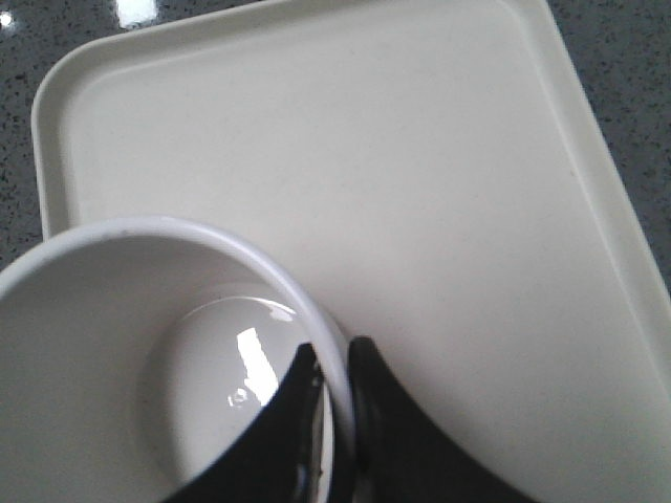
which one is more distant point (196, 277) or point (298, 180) point (298, 180)
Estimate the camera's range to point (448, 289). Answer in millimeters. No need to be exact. 200
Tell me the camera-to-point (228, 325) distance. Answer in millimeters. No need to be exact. 187
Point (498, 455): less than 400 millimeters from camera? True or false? True.
